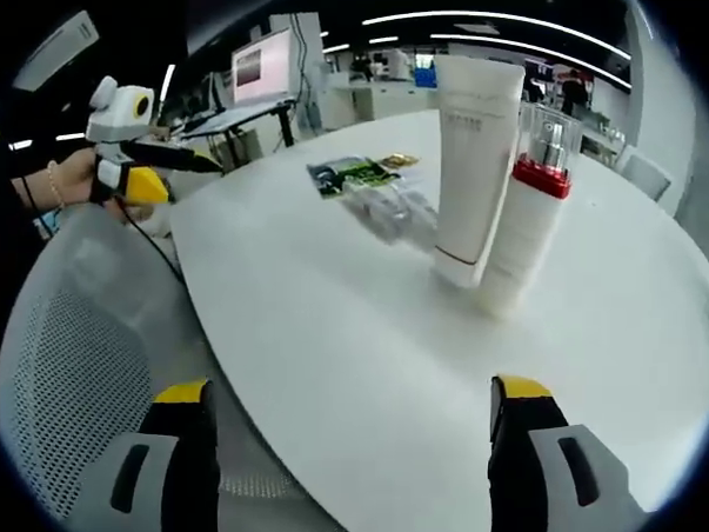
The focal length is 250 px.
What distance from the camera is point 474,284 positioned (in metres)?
0.21

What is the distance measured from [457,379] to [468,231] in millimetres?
111

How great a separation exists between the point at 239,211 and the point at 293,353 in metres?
0.28

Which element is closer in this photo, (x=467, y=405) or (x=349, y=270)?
(x=467, y=405)

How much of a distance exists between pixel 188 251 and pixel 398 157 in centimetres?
41.0

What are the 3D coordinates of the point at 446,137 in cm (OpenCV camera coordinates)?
(6.2, -8.8, 14.5)

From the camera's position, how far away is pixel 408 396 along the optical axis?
15.2cm

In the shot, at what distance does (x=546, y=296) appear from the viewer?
194mm

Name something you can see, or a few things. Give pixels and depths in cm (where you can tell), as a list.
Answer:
- round white table (334, 344): 18.9 cm
- tall white tube (475, 153): 13.6 cm
- white mesh chair (80, 344)
- white bottle (529, 219): 12.0 cm

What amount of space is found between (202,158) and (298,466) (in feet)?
1.13

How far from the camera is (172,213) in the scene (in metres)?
0.43

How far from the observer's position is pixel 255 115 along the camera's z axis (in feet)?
1.75

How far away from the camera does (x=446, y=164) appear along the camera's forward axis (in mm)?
158

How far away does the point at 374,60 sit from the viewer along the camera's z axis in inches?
150.28

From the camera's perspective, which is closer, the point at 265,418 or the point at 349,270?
the point at 265,418

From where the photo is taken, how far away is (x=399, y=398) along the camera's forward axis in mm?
152

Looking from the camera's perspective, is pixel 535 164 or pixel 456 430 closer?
pixel 535 164

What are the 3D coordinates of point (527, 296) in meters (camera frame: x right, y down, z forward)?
(0.167, 0.028, 0.198)
